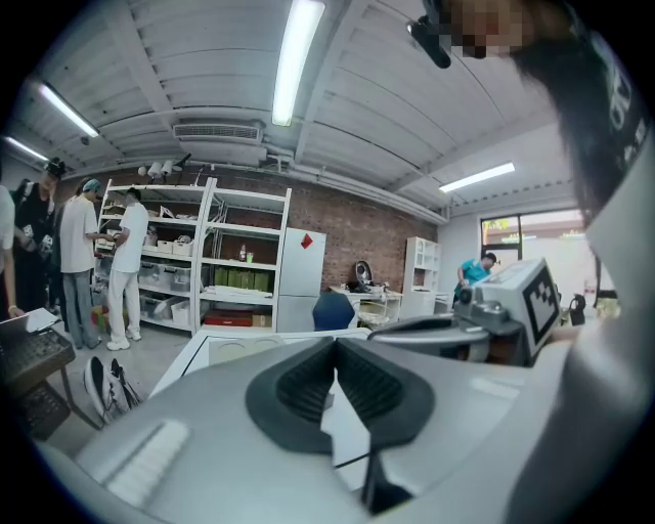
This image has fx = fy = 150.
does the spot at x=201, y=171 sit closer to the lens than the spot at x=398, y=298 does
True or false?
true
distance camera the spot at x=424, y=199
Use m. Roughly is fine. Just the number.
3.1
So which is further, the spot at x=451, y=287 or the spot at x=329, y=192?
spot at x=451, y=287
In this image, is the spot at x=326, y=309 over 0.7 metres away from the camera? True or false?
true
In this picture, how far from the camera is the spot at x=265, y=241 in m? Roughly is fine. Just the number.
2.3
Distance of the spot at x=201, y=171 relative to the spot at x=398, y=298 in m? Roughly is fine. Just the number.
3.5
